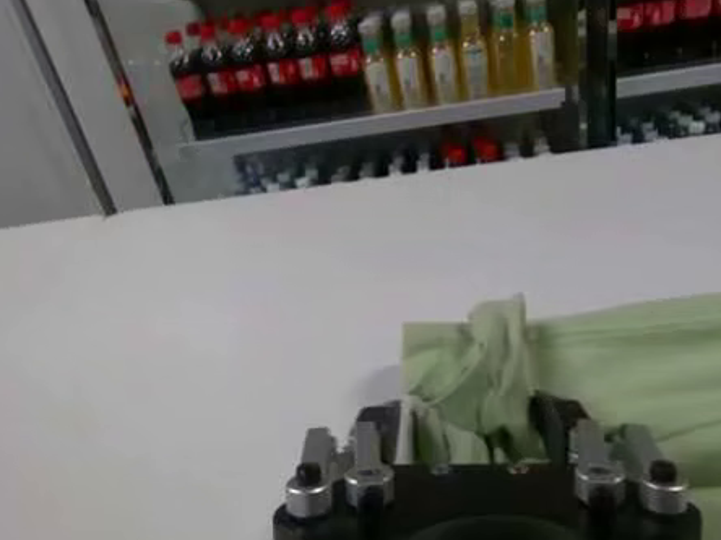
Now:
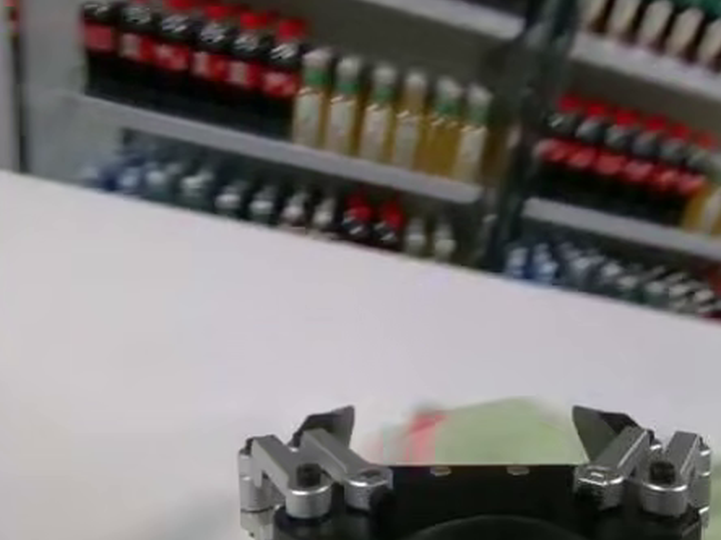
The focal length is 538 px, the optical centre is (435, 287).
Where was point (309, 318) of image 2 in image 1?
[422, 242]
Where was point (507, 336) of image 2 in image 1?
[610, 203]
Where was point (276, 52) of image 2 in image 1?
[333, 35]
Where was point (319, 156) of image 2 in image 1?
[401, 116]
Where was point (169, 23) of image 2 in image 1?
[239, 49]
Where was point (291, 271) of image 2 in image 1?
[398, 211]
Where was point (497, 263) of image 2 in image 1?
hidden
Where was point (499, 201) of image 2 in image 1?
[587, 93]
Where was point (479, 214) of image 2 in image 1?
[573, 121]
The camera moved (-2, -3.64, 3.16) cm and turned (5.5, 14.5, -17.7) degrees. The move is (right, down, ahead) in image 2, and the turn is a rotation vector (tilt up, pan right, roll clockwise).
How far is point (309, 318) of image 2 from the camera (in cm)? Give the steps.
Match in image 1: (422, 242)
Lens distortion: small
Corrected for the turn = (422, 242) rotated by (-5.5, -14.5, 17.7) degrees = (291, 269)
Parallax in y = 269 − 318 = -49 px
Pixels from centre = 269 − 287 = -18 px
Depth = (focal length × move down − pixels from centre × move ahead) / parallax = (538 × (-3.64) − (-18) × 3.16) / (-49) = (-1958.32 − (-56.88)) / (-49) = -1901.44 / (-49) = 38.8 cm
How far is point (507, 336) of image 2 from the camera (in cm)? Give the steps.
Match in image 1: (610, 203)
Lens distortion: small
Corrected for the turn = (610, 203) rotated by (-5.5, -14.5, 17.7) degrees = (478, 291)
Parallax in y = 291 − 336 = -45 px
Pixels from centre = 291 − 287 = 4 px
Depth = (focal length × move down − pixels from centre × move ahead) / parallax = (538 × (-3.64) − 4 × 3.16) / (-45) = (-1958.32 − 12.64) / (-45) = -1970.96 / (-45) = 43.8 cm
